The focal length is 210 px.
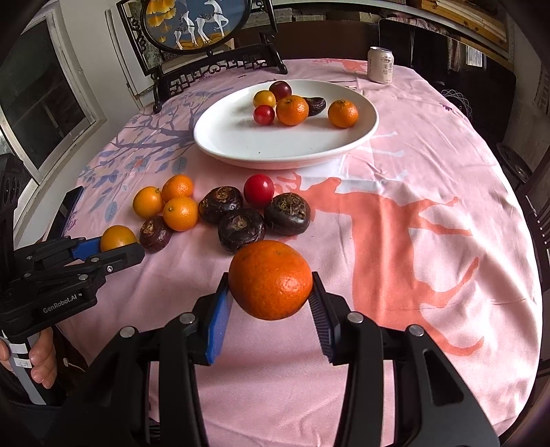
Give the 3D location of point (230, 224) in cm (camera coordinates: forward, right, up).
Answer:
(17.6, -3.5, 0.1)

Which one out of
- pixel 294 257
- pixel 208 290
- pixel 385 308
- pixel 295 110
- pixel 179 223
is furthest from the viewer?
pixel 295 110

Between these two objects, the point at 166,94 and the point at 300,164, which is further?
the point at 166,94

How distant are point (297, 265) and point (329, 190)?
12.5 cm

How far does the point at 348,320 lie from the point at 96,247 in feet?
0.675

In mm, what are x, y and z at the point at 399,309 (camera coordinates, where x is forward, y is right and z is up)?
(129, 96, -64)

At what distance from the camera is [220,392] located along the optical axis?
0.108 metres

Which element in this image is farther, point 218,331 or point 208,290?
point 208,290

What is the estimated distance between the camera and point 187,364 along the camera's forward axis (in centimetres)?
5.2

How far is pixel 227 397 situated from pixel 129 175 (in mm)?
353

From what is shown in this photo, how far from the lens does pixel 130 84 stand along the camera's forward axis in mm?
982

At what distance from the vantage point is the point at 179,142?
12.46 inches

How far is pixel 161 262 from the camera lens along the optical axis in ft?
0.619

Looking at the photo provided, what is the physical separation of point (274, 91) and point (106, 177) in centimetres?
36.0

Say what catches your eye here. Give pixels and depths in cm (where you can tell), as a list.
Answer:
- white plate (241, 151)
- mandarin (271, 279): 9.5 cm

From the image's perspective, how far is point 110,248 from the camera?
0.139 m

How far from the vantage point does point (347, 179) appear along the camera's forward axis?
209 millimetres

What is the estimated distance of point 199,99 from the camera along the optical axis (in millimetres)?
427
